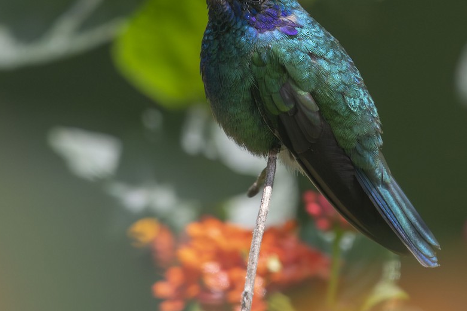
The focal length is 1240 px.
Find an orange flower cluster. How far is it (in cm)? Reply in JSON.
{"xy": [224, 262], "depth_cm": 32.0}
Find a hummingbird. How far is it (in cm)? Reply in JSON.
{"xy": [301, 103], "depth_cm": 26.4}
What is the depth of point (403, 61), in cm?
43.0
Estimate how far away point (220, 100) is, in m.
0.27
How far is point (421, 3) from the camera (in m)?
0.43
